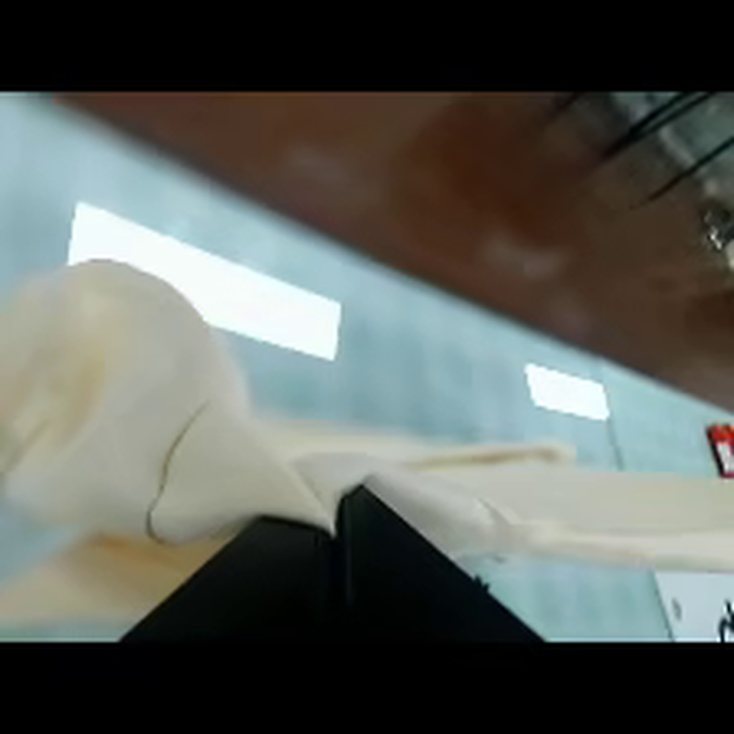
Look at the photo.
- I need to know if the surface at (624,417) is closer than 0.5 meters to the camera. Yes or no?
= No
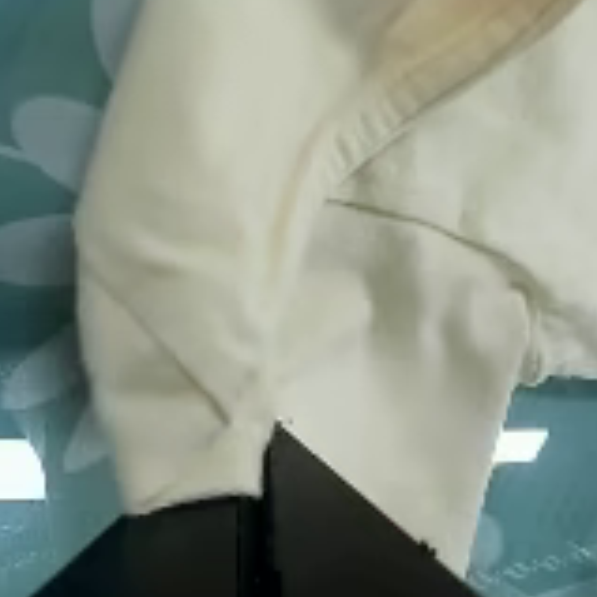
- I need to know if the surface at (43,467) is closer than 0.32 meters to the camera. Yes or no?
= Yes
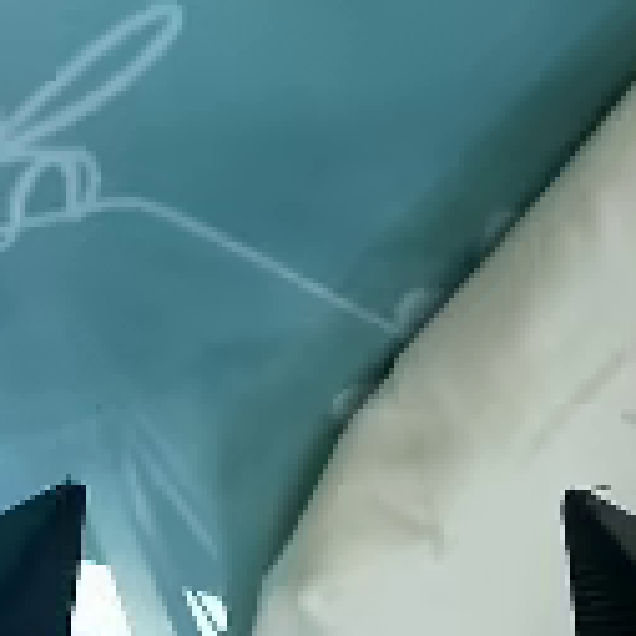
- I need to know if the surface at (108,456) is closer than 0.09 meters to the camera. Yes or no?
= No
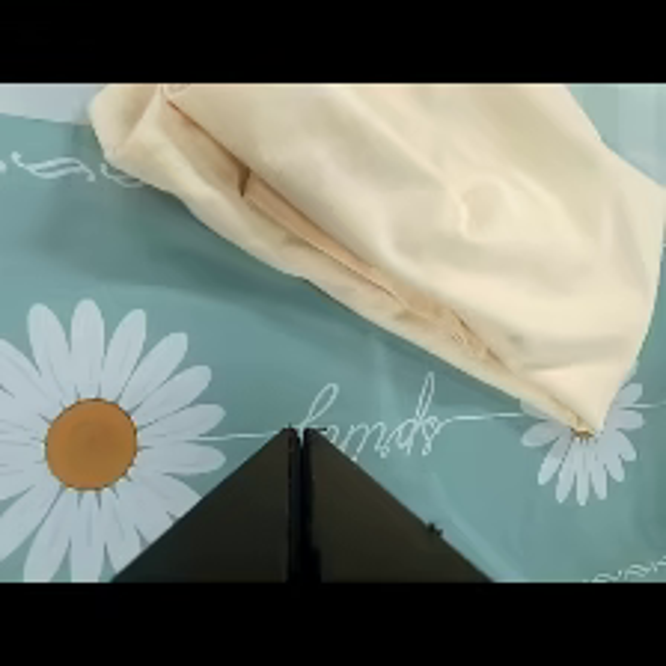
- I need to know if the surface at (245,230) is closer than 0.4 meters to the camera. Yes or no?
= Yes
